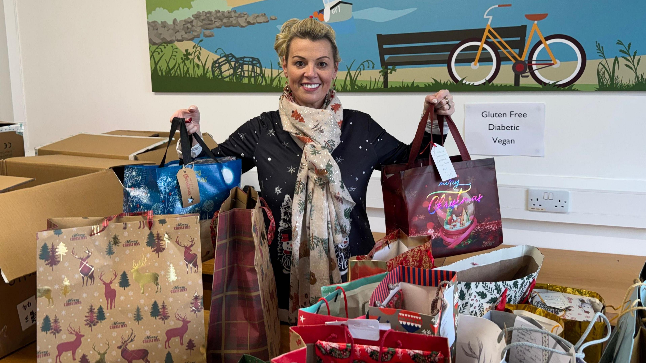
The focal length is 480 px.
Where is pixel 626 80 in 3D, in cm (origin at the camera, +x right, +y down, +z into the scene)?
(111, -37, 174)

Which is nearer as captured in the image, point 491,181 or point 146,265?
point 146,265

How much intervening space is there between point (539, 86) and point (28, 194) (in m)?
1.75

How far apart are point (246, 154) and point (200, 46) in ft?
3.89

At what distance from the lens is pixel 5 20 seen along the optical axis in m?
2.80

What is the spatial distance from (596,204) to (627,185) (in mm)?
126

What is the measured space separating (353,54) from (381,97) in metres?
0.23

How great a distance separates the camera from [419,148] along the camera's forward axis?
1313mm

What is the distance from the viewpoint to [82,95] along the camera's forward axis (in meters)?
2.75

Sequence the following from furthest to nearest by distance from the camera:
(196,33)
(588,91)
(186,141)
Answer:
1. (196,33)
2. (588,91)
3. (186,141)

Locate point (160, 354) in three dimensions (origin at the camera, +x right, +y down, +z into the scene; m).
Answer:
(-0.34, 0.36, 0.99)

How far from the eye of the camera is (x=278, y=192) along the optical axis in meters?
1.34

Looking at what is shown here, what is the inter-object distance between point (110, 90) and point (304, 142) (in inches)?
71.0

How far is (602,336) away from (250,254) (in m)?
0.71

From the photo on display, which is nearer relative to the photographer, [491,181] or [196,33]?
[491,181]

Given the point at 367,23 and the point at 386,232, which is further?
the point at 367,23

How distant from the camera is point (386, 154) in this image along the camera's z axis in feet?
4.58

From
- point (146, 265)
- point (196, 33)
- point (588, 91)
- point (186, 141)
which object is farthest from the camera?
point (196, 33)

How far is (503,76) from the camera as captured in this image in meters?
1.89

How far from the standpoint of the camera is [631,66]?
5.66 feet

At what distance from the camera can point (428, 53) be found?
78.1 inches

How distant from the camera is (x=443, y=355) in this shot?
0.72 metres

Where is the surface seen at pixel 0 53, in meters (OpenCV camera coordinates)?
(-1.90, -0.75, 2.81)
